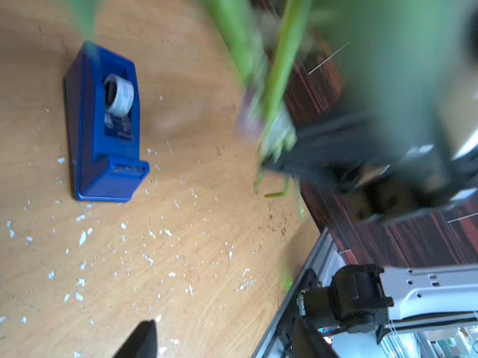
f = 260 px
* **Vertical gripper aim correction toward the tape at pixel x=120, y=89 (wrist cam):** Up.
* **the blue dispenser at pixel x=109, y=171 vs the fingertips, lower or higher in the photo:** Higher.
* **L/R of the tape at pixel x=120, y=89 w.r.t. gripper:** Left.
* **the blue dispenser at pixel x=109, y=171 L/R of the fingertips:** Left.
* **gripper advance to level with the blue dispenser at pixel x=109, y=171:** 16 cm.
